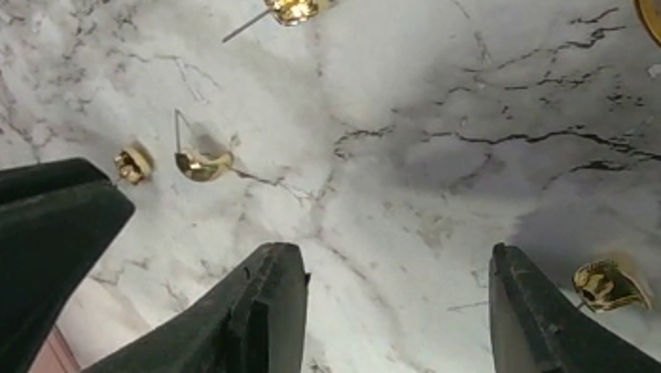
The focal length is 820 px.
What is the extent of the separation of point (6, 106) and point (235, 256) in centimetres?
9.6

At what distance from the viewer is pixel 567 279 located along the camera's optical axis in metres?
0.144

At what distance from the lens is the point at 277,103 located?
169mm

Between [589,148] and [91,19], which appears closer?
[589,148]

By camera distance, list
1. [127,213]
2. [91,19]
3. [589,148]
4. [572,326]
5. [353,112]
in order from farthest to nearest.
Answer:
[127,213]
[91,19]
[353,112]
[589,148]
[572,326]

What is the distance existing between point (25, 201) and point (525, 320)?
0.466 ft

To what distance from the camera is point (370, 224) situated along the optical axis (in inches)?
6.84

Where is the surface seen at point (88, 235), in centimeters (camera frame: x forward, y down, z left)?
(21.4, 1.2, 6.0)

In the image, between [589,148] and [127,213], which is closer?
[589,148]

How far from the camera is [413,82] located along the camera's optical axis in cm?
14.0

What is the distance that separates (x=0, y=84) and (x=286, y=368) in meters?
0.165

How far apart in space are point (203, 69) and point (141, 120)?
38mm

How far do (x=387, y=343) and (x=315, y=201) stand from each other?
42 millimetres

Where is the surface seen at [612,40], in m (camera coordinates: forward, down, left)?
(0.109, -0.020, -0.039)

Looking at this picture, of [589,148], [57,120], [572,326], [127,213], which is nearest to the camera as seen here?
[572,326]

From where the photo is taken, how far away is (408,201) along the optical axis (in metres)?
0.160

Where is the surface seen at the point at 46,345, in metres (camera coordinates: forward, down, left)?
(0.374, 0.069, 0.122)

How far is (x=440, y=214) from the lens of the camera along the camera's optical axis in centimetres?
15.7

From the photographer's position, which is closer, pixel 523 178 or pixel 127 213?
pixel 523 178

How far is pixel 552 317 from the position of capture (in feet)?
0.332

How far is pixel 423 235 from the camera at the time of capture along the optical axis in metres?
0.163

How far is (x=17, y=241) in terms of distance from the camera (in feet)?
0.662

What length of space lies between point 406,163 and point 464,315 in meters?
0.038
